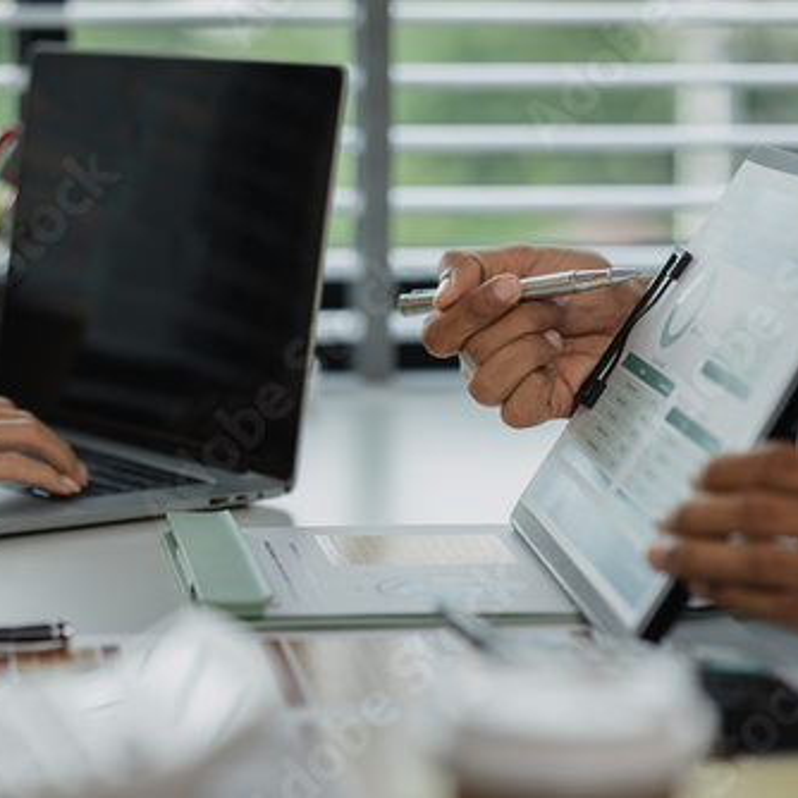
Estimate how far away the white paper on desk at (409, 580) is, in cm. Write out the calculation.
Opposite edges: (264, 576), (550, 574)
Physical span ≈ 16.7 cm
Span in pixels = √((550 − 264)² + (576 − 574)²) = 286 px
Focal length ≈ 1640 px
Distance from the camera = focal length × physical span ÷ span in pixels = 1640 × 16.7 ÷ 286 = 95.8 cm
